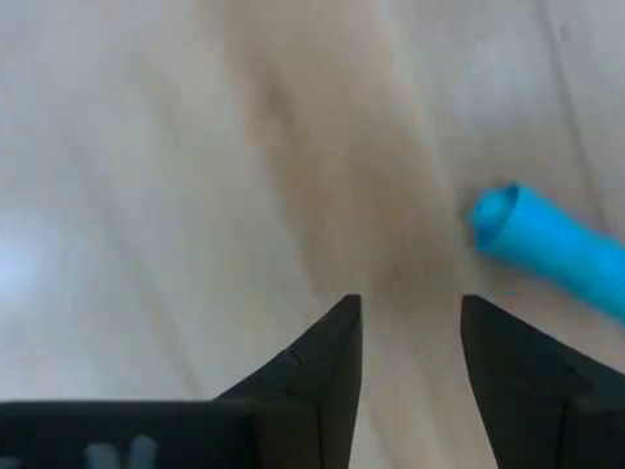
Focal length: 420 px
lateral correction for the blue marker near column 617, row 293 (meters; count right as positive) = +0.05
